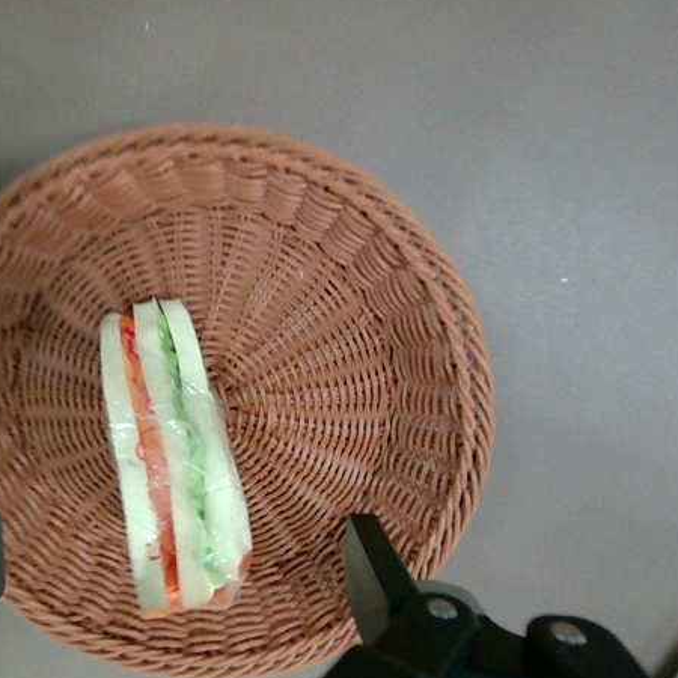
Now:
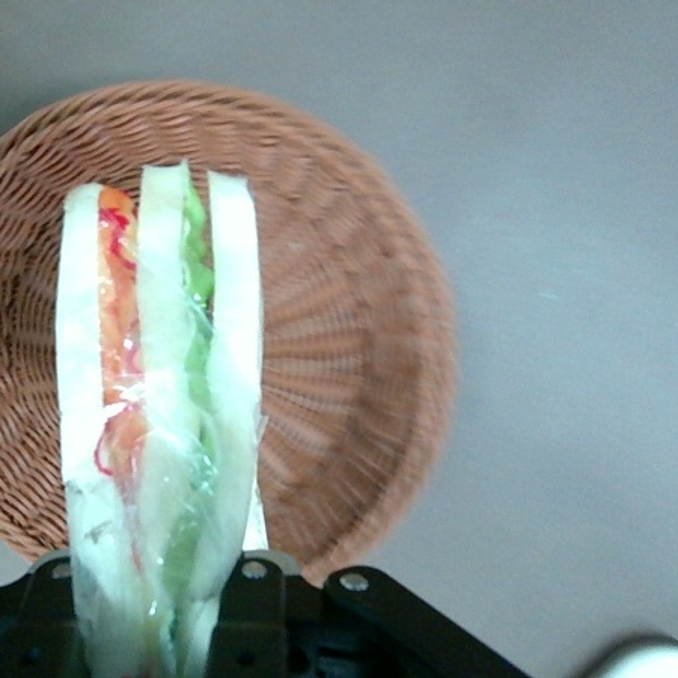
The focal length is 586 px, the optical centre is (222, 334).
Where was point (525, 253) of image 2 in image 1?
[532, 241]
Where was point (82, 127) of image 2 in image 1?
[64, 190]
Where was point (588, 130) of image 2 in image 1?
[572, 108]
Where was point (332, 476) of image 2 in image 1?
[378, 503]
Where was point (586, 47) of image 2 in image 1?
[556, 28]
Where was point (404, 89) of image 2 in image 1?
[382, 98]
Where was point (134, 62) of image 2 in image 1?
[104, 114]
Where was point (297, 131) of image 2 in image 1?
[288, 158]
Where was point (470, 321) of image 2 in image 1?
[489, 318]
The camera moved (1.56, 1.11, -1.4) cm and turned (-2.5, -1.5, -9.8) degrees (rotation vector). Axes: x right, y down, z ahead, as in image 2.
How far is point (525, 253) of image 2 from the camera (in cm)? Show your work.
Match in image 1: (532, 241)
Lens distortion: small
With the camera's turn undone = (532, 241) rotated by (2.5, 1.5, 9.8) degrees = (568, 270)
Shift in x = 568 - 525 = 43 px
Pixels from centre = 568 - 222 = 346 px
Depth = (focal length * move right - pixels from centre * move ahead) / shift = (586 * 1.56 - 346 * (-1.4)) / 43 = (914.16 - (-484.4)) / 43 = 1398.56 / 43 = 32.5 cm
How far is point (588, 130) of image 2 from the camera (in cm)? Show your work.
Match in image 1: (572, 108)
Lens distortion: small
With the camera's turn undone = (572, 108) rotated by (2.5, 1.5, 9.8) degrees = (636, 141)
Shift in x = 636 - 588 = 48 px
Pixels from centre = 636 - 222 = 414 px
Depth = (focal length * move right - pixels from centre * move ahead) / shift = (586 * 1.56 - 414 * (-1.4)) / 48 = (914.16 - (-579.6)) / 48 = 1493.76 / 48 = 31.1 cm
